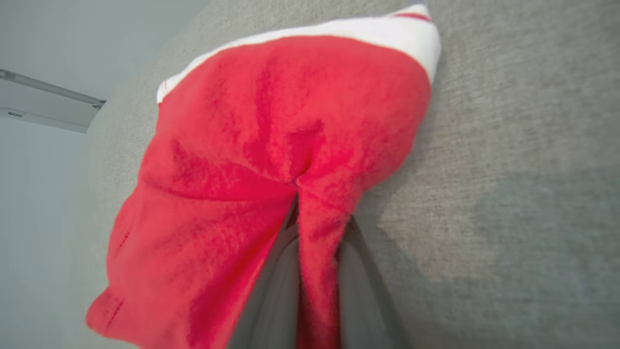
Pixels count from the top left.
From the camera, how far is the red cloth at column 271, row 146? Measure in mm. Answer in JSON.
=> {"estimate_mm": 89}
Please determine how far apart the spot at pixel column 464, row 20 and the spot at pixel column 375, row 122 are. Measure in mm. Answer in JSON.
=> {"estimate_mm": 57}
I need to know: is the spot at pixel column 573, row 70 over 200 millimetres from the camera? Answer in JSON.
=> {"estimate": false}
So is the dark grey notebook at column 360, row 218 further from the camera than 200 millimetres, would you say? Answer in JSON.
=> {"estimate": null}
